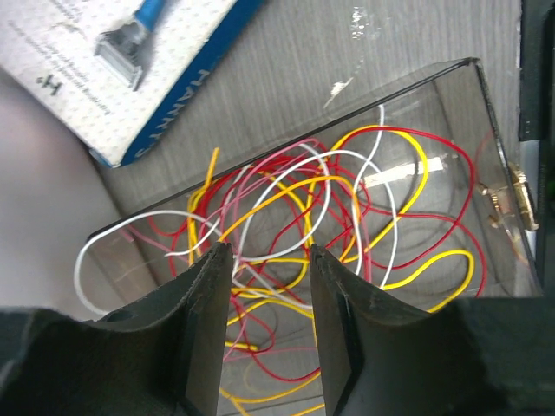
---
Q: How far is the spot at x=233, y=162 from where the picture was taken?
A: The depth is 235 millimetres.
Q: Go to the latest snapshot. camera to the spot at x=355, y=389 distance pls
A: That's 69 millimetres.
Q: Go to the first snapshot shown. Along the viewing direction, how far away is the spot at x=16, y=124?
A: The camera is 194 millimetres from the spot at x=16, y=124.
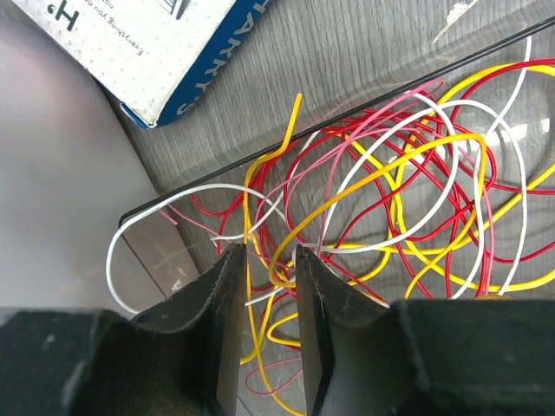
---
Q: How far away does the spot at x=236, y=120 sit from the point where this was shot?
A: The camera is 187 millimetres from the spot at x=236, y=120.
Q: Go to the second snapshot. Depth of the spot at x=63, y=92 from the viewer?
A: About 158 millimetres.
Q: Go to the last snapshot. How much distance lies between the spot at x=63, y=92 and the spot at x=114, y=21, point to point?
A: They're about 42 millimetres apart.
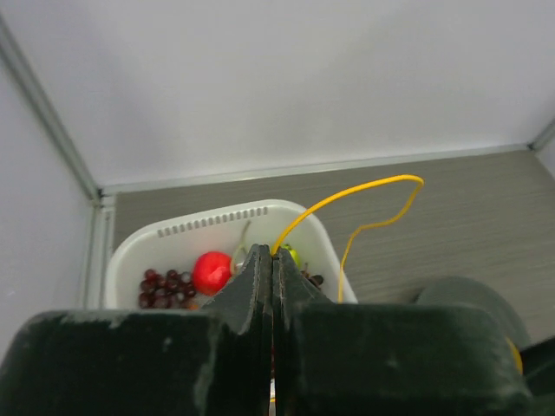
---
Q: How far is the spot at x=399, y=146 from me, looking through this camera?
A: The camera is 882 millimetres from the spot at x=399, y=146.
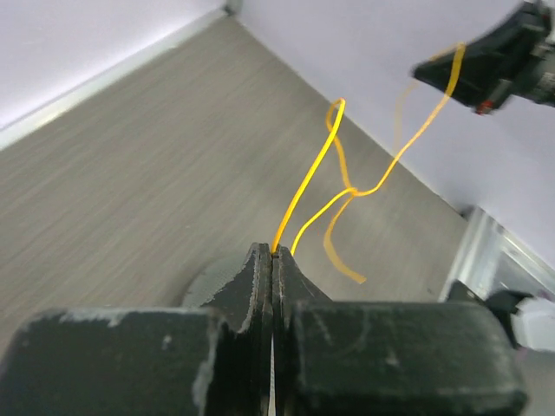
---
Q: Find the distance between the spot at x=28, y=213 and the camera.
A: Somewhere near 461 millimetres.
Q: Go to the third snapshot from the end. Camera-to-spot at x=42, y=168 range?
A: Looks like 132 millimetres.
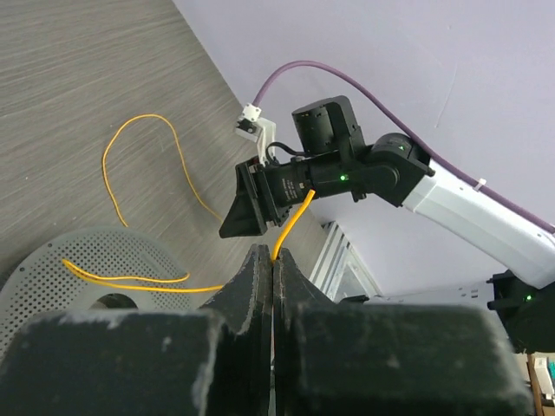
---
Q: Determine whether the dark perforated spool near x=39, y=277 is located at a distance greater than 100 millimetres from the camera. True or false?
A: true
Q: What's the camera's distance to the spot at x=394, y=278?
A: Roughly 899 millimetres from the viewpoint.
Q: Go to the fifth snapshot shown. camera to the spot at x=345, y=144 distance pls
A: It's roughly 400 millimetres from the lens.
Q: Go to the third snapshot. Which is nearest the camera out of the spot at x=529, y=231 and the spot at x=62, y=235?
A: It's the spot at x=62, y=235.
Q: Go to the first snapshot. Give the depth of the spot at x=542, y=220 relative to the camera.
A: About 214 millimetres.
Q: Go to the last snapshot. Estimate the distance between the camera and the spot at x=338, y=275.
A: Its depth is about 805 millimetres.
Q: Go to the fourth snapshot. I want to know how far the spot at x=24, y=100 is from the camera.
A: Roughly 505 millimetres from the viewpoint.
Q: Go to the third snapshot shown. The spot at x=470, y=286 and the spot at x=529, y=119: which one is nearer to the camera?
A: The spot at x=470, y=286 is closer.
